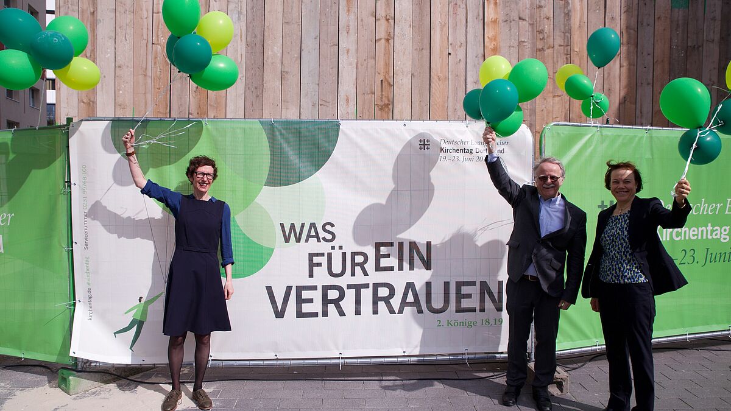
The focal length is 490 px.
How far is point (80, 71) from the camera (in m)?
3.625
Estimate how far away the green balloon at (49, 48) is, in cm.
325.2
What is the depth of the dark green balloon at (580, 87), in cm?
428.9
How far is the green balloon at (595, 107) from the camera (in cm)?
452.3
